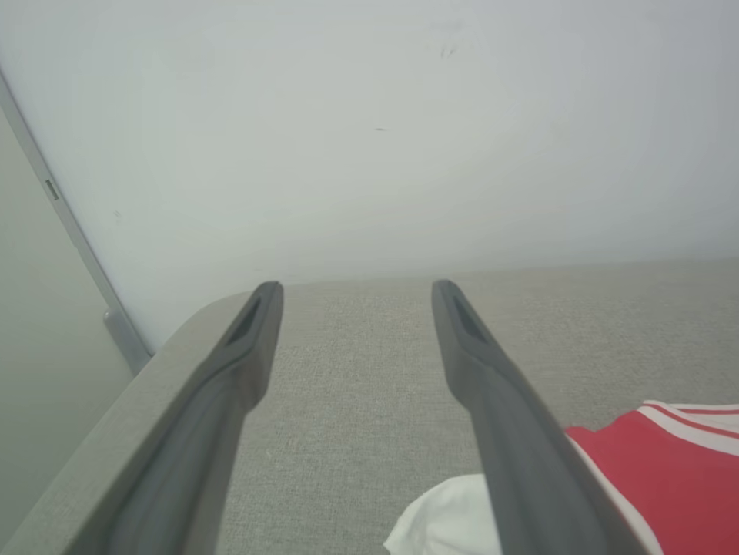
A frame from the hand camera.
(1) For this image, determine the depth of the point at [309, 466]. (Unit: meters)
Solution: around 0.278 m
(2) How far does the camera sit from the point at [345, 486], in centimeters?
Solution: around 26.1 cm
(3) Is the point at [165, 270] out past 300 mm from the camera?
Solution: yes
